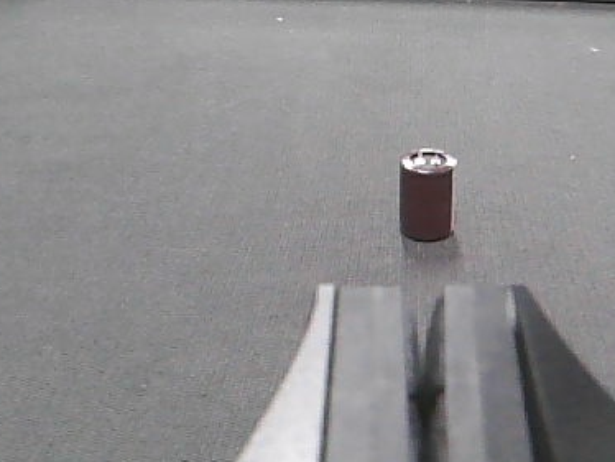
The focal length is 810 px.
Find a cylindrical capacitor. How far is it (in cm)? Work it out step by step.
Pixel: (426, 194)
Endpoints: (428, 148), (428, 240)
Size in the image = 240 - 148 = 92 px
Actual size ≈ 5.0 cm
Depth = focal length * actual size / size in the image = 810 * 5.0 / 92 = 44.0 cm
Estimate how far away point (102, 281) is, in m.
0.392
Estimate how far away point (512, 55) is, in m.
0.725
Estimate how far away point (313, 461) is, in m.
0.082
